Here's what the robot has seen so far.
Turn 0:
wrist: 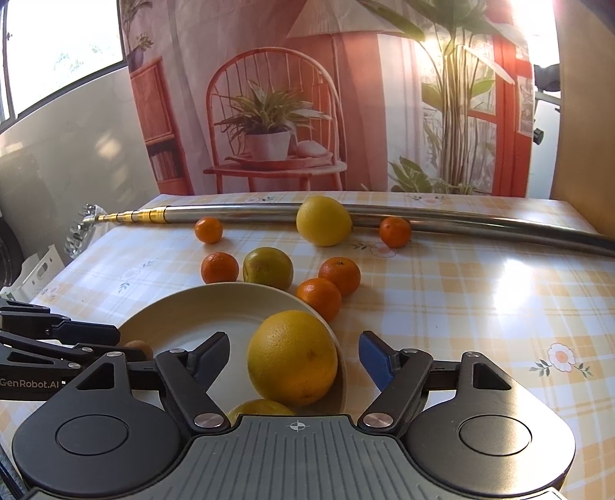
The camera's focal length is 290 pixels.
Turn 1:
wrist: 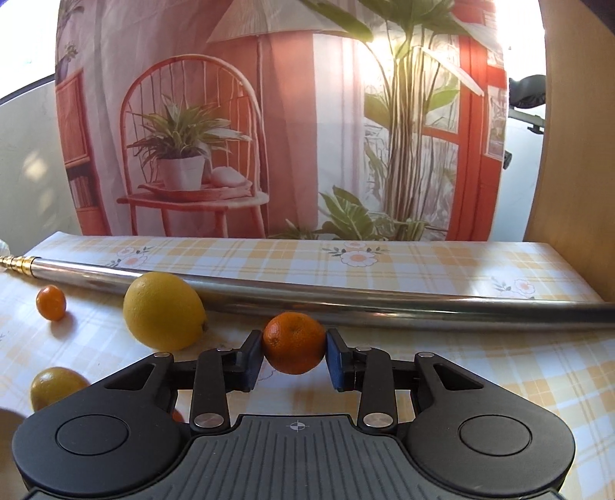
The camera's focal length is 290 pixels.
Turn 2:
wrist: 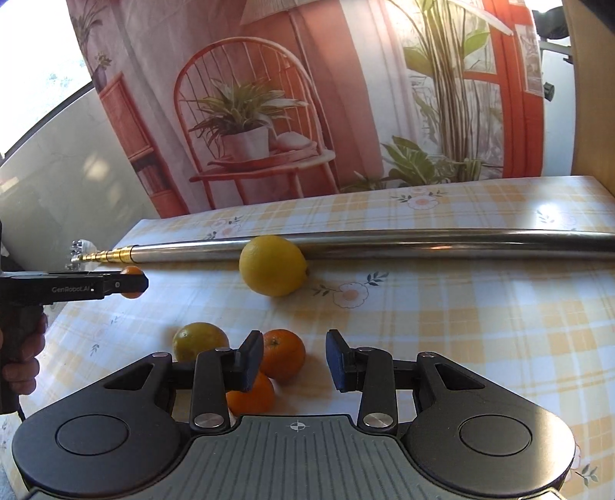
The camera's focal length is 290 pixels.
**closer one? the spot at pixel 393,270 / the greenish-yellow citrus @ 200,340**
the greenish-yellow citrus @ 200,340

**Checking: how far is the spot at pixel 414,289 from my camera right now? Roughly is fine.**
~9 in

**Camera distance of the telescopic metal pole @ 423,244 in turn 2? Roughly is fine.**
~9 in

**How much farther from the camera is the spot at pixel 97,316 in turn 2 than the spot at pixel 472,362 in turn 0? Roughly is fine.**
11 in

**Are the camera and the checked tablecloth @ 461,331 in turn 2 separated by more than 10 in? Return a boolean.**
false

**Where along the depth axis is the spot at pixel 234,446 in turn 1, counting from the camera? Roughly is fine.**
~2 in

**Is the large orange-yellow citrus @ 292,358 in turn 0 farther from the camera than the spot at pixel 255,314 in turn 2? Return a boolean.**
false

